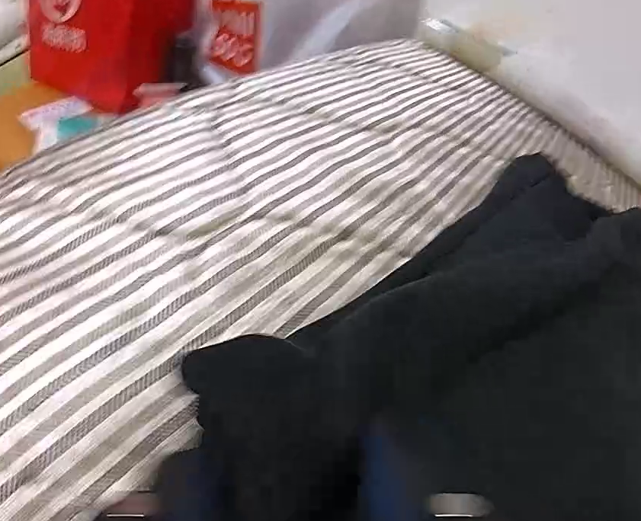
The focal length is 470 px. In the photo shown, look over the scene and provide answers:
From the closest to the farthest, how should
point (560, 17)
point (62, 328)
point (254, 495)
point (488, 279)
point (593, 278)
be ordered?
1. point (254, 495)
2. point (62, 328)
3. point (488, 279)
4. point (593, 278)
5. point (560, 17)

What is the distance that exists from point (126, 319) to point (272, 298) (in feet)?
0.192

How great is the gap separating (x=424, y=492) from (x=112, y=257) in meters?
0.153

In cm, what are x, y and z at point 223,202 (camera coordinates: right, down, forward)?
(-4.6, -2.8, 22.1)

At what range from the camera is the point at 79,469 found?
0.121 metres

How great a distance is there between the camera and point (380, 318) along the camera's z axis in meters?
0.158

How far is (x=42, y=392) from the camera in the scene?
0.134m

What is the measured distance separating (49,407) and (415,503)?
11.9 cm

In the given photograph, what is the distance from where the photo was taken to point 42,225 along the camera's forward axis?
182mm

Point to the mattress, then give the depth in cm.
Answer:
[56, 274], 16.8 cm

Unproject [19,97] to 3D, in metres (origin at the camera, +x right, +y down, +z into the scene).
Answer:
(-0.410, -0.234, 0.528)

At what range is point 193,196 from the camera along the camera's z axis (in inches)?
8.61

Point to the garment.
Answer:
(551, 356)

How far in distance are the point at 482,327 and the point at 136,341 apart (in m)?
0.130

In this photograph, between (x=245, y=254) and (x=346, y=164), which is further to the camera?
(x=346, y=164)

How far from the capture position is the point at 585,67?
39.3cm

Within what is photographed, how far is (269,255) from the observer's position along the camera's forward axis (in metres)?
0.204

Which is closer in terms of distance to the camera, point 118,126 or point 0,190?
point 0,190

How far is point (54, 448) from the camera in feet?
0.402
